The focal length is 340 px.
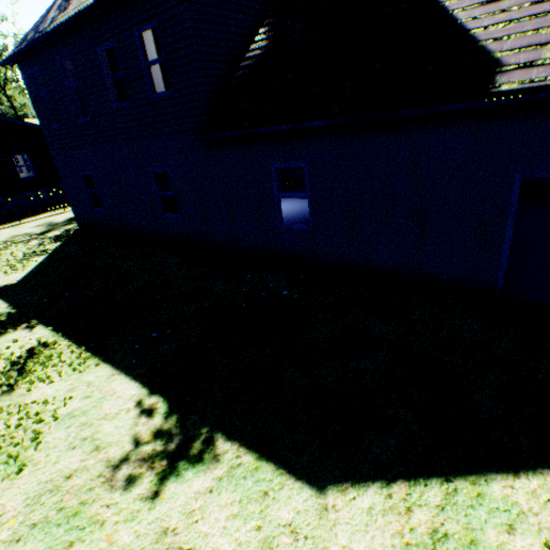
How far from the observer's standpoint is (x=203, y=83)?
28.0ft

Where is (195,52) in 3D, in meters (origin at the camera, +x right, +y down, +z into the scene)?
(-1.91, -5.36, 8.24)

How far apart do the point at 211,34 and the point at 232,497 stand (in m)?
9.75

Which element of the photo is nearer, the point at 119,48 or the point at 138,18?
the point at 138,18

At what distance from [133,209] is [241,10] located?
7294 mm

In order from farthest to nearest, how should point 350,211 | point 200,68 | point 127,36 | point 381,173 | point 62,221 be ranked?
point 62,221
point 127,36
point 200,68
point 350,211
point 381,173

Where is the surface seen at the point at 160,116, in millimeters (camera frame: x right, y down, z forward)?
(-3297, -4572, 9853)

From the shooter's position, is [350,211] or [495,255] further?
[350,211]

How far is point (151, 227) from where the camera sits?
12472 mm

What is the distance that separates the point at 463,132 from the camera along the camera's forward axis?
5659mm

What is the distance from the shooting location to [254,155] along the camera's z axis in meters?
8.40

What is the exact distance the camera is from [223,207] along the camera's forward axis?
979 centimetres

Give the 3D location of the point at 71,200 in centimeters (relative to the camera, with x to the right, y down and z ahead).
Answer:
(-926, -340, 1559)

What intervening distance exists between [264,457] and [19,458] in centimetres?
310

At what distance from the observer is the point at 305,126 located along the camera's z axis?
6823 millimetres

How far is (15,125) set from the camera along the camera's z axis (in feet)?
76.2

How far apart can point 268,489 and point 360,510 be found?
946 mm

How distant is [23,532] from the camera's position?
348cm

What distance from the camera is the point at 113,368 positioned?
5.84 m

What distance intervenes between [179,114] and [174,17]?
6.98 ft

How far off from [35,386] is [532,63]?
9.09 meters

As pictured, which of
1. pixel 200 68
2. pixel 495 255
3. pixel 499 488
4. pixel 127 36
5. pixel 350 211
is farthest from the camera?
pixel 127 36

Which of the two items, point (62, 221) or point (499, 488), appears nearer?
point (499, 488)
